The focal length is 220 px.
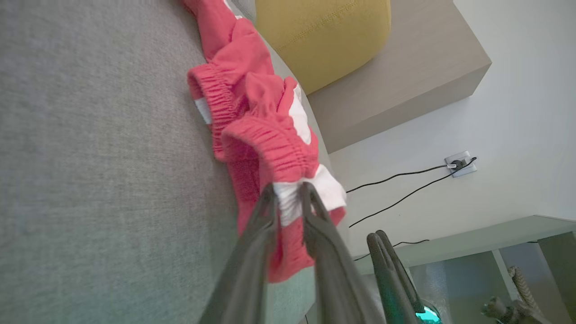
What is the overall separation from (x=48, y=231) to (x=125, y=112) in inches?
2.90

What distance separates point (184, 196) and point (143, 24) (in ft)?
0.44

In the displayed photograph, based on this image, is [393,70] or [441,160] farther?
[441,160]

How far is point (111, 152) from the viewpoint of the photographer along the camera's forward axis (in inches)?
4.49

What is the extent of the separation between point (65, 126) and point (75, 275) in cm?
6.7

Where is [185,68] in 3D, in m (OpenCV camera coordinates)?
(-0.090, -0.091, 0.190)

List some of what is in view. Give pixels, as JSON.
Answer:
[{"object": "garment", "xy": [265, 135]}]

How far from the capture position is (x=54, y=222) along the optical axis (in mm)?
86

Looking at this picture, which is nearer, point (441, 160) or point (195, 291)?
point (195, 291)

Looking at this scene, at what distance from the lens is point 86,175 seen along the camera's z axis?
0.330ft

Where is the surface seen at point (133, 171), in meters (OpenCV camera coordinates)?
(-0.088, 0.000, 0.123)

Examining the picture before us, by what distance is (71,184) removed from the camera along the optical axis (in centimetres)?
9.5

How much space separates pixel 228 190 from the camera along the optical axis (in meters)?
0.20

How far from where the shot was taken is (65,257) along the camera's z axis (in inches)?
3.39

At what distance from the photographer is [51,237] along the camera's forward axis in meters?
0.08

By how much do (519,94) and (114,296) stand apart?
1.34 metres

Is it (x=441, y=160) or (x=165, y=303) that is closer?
(x=165, y=303)

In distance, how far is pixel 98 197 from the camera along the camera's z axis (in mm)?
103
